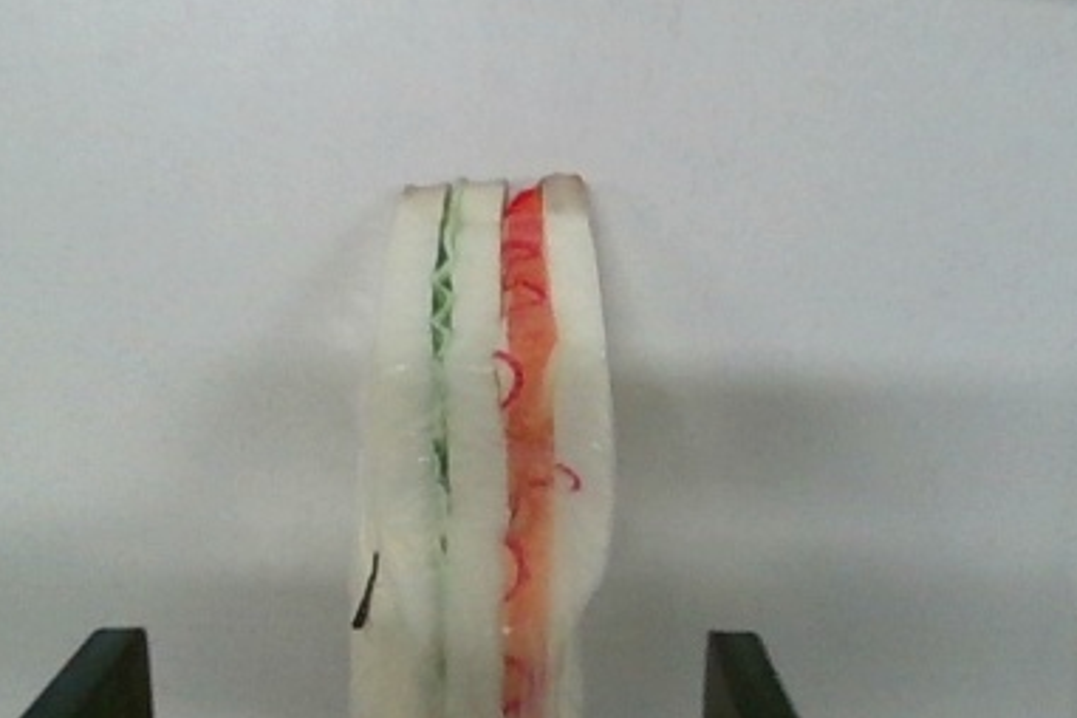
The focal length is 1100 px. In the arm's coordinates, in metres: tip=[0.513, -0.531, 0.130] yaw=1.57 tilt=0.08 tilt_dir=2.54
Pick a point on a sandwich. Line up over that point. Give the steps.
Sandwich: pixel (476, 535)
Where the gripper would land: (440, 569)
Offset right in the image ≈ 0.007 m
Offset up in the image ≈ 0.005 m
Image right, in the arm's axes = (cos(yaw), sin(yaw)) = (cos(1.57), sin(1.57)) = (0.001, 1.000)
Image up, in the arm's axes = (-sin(yaw), cos(yaw)) = (-1.000, 0.001)
Move = offset right × image right + offset up × image up = 0.007 × (0.001, 1.000) + 0.005 × (-1.000, 0.001) = (-0.005, 0.007) m
Target = tip + move = (0.513, -0.531) + (-0.005, 0.007) = (0.508, -0.524) m
Length of the move = √((-0.005)² + 0.007²) = 0.009 m
Lined up to begin with (within 0.02 m)? 0.009 < 0.02, so yes
